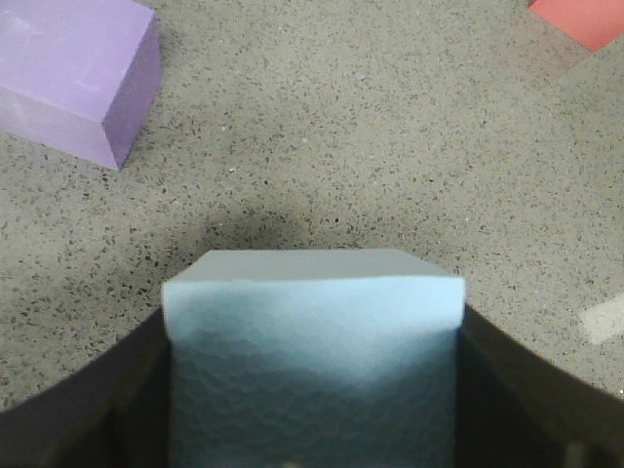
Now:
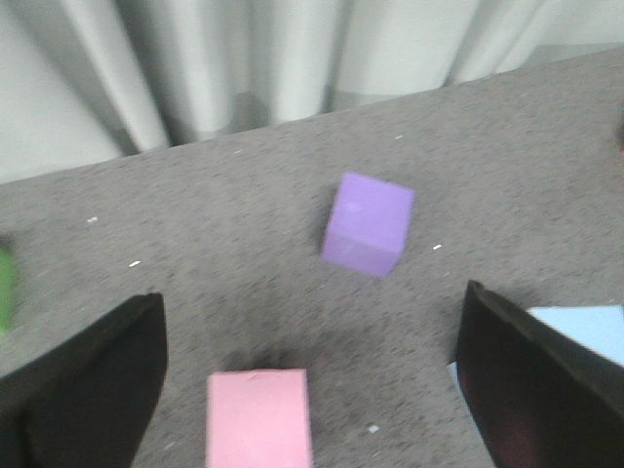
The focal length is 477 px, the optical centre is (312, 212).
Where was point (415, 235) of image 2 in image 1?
[191, 104]
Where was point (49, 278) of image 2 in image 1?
out of view
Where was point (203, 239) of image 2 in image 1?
out of view
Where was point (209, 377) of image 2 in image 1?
out of view
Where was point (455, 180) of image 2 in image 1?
[275, 24]
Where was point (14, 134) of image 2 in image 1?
out of view
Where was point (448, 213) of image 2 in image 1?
[252, 74]
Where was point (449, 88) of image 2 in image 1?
out of view
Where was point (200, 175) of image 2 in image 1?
out of view
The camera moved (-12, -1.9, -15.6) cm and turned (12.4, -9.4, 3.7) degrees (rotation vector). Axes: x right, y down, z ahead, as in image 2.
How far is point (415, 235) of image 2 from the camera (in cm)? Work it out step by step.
Match in image 1: (191, 104)
Lens distortion: small
Without the rotation = (191, 104) rotated by (-12.4, 9.4, -3.7) degrees = (271, 216)
Parallax in x = 271 - 415 = -144 px
Pixels from centre = 271 - 312 = -41 px
Depth = (focal length × move right - pixels from centre × move ahead) / parallax = (477 × (-12) - (-41) × (-15.6)) / (-144) = (-5724 - 639.6) / (-144) = -6363.6 / (-144) = 44.2 cm
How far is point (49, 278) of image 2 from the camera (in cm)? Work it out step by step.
Match in image 1: out of view, so can't triangulate
Depth ≈ 39.1 cm
